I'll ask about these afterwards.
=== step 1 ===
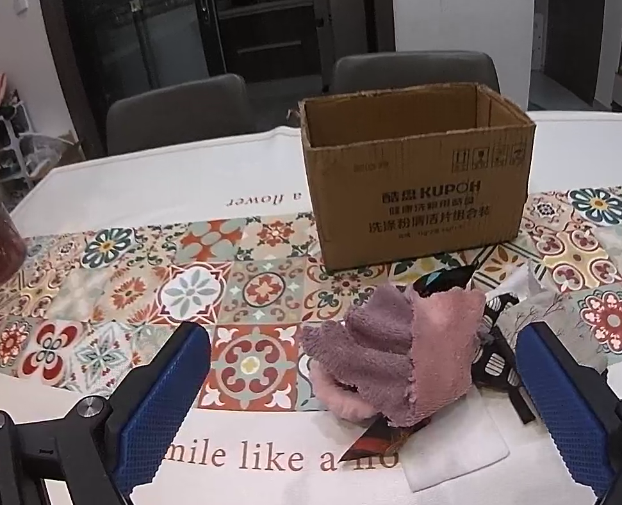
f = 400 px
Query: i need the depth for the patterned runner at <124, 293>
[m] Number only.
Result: 0.468
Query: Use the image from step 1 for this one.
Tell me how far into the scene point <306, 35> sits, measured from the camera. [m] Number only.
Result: 3.067
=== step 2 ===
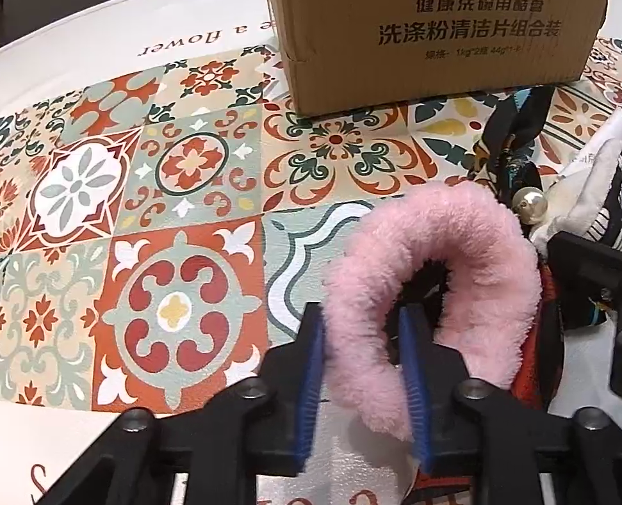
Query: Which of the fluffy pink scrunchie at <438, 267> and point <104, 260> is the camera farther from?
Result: point <104, 260>
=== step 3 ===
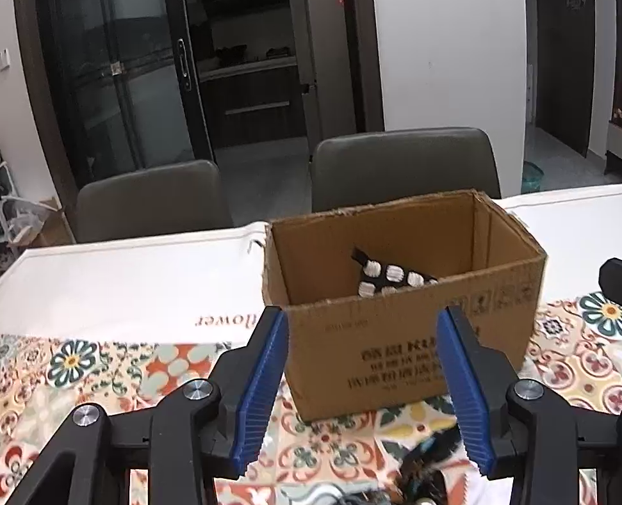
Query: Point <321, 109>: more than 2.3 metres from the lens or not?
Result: No
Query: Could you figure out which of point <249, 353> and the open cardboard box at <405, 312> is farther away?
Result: open cardboard box at <405, 312>
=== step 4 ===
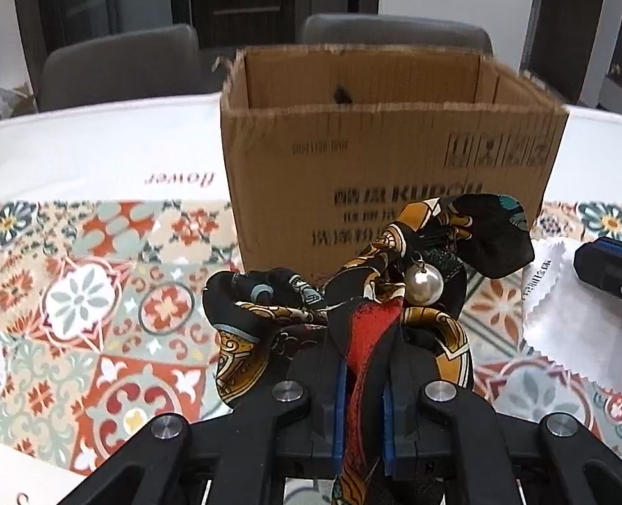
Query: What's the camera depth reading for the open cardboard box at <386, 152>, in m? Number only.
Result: 0.228
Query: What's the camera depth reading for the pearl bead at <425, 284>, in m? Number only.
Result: 0.138
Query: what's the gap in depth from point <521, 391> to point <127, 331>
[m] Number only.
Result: 0.054
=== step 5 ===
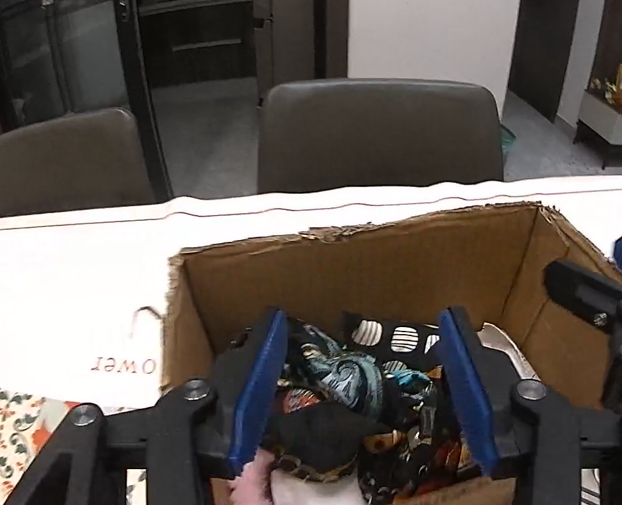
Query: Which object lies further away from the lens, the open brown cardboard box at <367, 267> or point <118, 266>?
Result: point <118, 266>
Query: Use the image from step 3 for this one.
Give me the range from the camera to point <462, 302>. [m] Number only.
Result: 0.290
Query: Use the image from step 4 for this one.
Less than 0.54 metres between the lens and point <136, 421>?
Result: Yes
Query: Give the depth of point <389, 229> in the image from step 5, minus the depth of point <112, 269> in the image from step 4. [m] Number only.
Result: -0.121
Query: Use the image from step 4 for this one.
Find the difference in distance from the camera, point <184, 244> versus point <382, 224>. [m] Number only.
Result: 0.092
